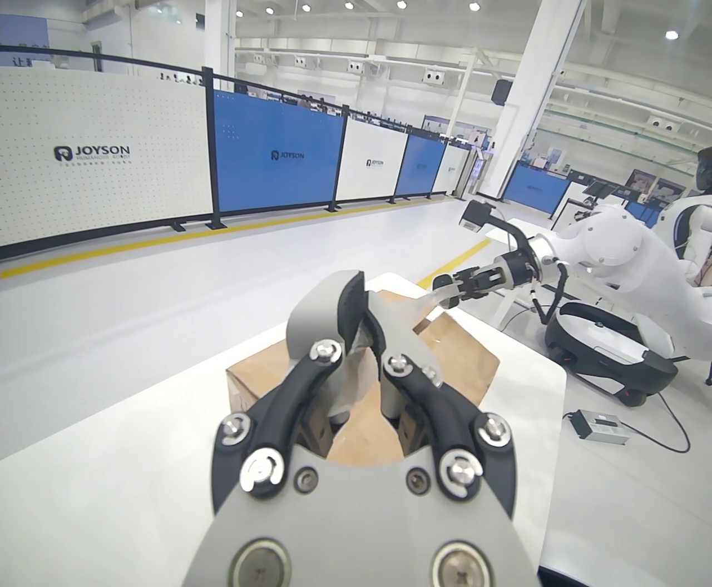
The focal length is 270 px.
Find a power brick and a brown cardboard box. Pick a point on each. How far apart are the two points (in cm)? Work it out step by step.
Power brick: pixel (598, 428), depth ~ 126.7 cm
Brown cardboard box: pixel (456, 356), depth ~ 38.2 cm
Difference across the image ~ 121.1 cm
Depth difference = 126.7 - 38.2 = 88.5 cm
Straight-line distance = sqrt(difference across the image**2 + depth difference**2) = sqrt(121.1**2 + 88.5**2) = 150.0 cm
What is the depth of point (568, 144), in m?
5.27
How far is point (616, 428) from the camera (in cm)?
129.2
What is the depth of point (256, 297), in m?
1.62
